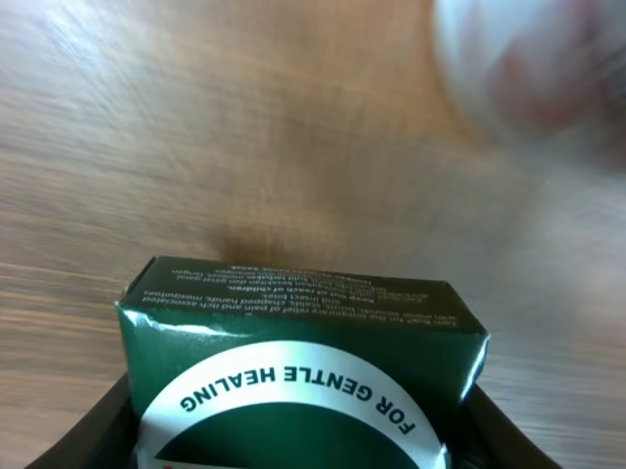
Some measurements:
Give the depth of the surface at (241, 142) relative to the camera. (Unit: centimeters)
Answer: 11.6 cm
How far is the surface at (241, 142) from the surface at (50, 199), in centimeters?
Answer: 5.5 cm
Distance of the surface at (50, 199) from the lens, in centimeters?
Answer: 11.3 cm
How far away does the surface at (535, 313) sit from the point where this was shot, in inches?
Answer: 5.8 in
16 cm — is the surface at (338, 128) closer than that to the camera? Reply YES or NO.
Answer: YES
